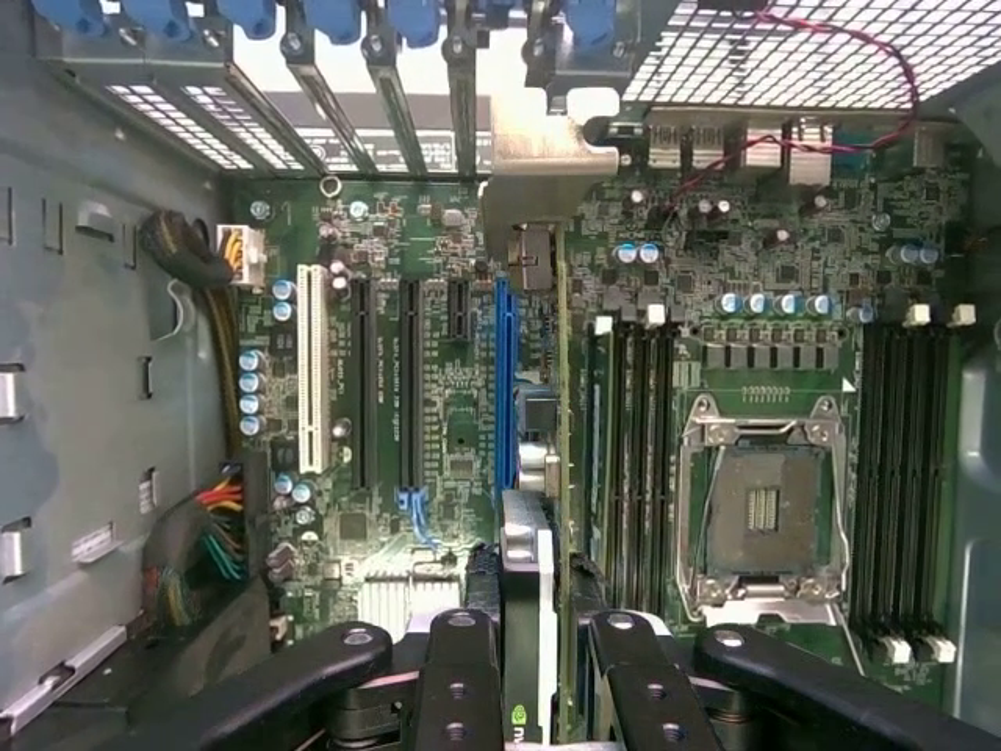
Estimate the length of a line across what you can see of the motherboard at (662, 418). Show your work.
Real size ≈ 31.4 cm
Edge pixels: (244, 397), (951, 433)
Size in pixels = √((951 - 244)² + (433 - 397)²) = 708 px
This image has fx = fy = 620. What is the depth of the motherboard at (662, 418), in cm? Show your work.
Distance from the camera = focal length · real size / size in pixels = 620 · 31.4 / 708 = 27.5 cm
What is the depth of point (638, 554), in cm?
27.4
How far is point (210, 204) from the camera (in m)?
0.251
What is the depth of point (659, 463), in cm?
27.2
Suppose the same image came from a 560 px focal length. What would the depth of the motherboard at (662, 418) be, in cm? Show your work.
Distance from the camera = focal length · real size / size in pixels = 560 · 31.4 / 708 = 24.8 cm
